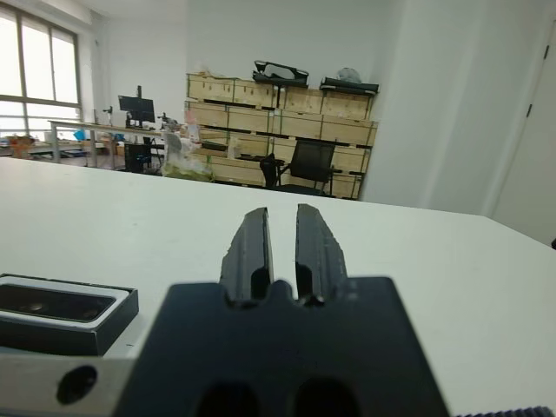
* **depth of the spot at (x=498, y=130):** 213 centimeters
* **depth reading for the black office chair located at (x=309, y=164):** 244 centimeters
* **camera-nearest of the spot at (x=453, y=56) and the spot at (x=110, y=237):** the spot at (x=110, y=237)
* **the spot at (x=312, y=155) camera range:** 243 centimeters
